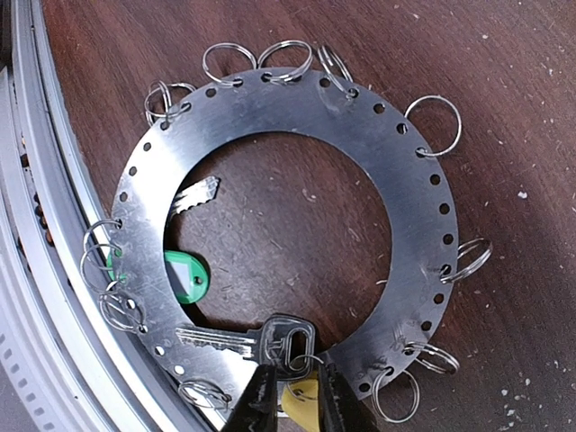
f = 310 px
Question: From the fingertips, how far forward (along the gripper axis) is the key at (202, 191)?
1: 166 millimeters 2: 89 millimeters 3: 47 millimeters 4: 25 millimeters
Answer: 3

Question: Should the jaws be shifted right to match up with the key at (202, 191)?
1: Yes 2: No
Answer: 2

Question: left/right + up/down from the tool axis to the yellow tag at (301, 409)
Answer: Right by 2 millimeters, down by 15 millimeters.

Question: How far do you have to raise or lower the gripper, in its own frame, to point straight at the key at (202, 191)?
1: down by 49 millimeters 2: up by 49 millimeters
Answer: 2

